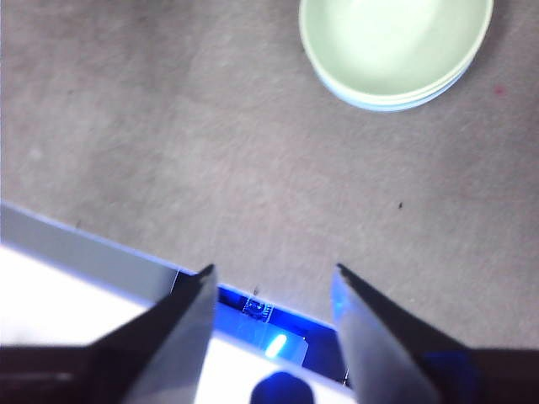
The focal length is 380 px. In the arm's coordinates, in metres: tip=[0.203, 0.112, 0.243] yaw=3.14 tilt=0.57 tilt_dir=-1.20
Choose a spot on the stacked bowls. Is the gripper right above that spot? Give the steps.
Stacked bowls: at (395, 50)
Where the gripper would land: (329, 265)
Error right in the image ≈ 0.064 m
Error up in the image ≈ 0.200 m
Image right, in the arm's axes = (cos(yaw), sin(yaw)) = (cos(3.14), sin(3.14)) = (-1.000, 0.002)
Image up, in the arm's axes = (-sin(yaw), cos(yaw)) = (-0.002, -1.000)
Move = error right · image right + error up · image up = 0.064 · (-1.000, 0.002) + 0.200 · (-0.002, -1.000) = (-0.064, -0.200) m
New position = tip + move = (0.203, 0.112) + (-0.064, -0.200) = (0.139, -0.088) m
Distance to move = √((-0.064)² + (-0.200)²) = 0.210 m
Lined up (within 0.02 m)? 0.210 ≥ 0.02, so no
